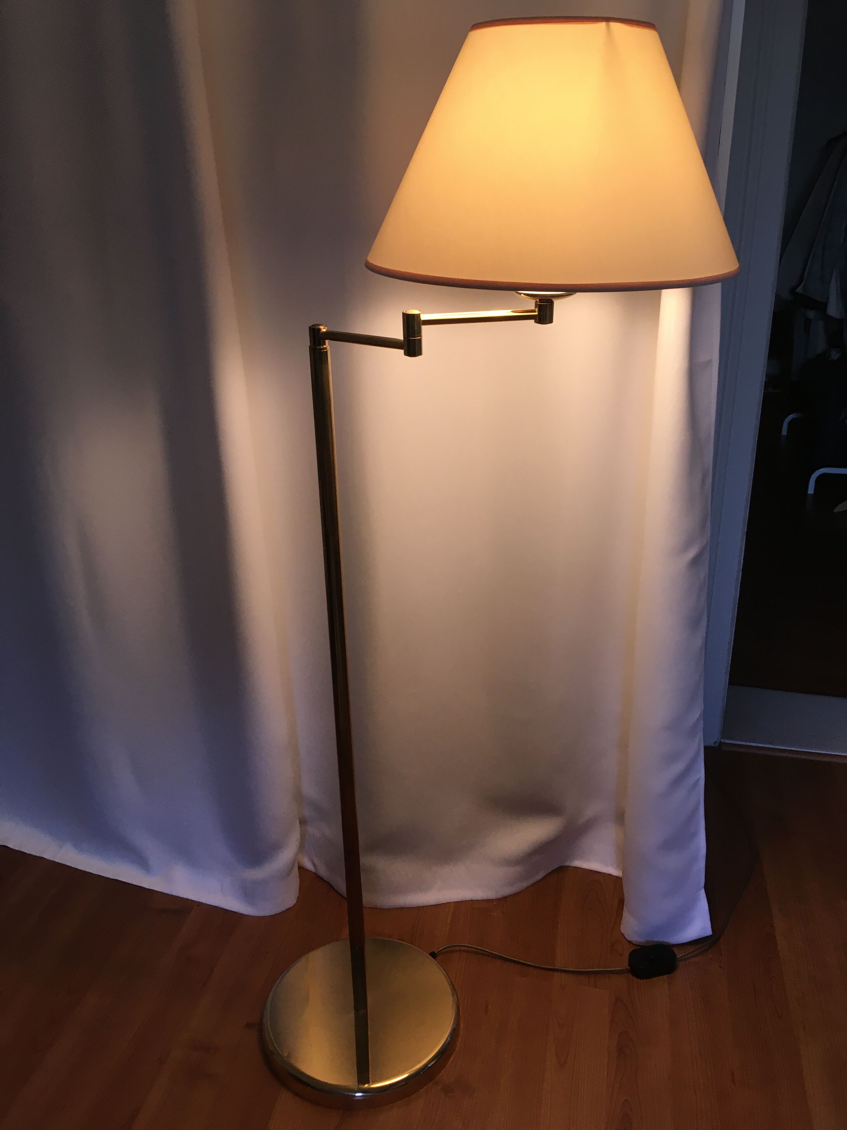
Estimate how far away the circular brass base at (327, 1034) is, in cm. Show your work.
Endpoints: (262, 1021), (458, 1021)
Actual span ≈ 31.0 cm
Apparent span = 458 − 262 = 196 px
Focal length ≈ 950 px
Distance from the camera = focal length × actual span / apparent span = 950 × 31.0 / 196 = 150.3 cm
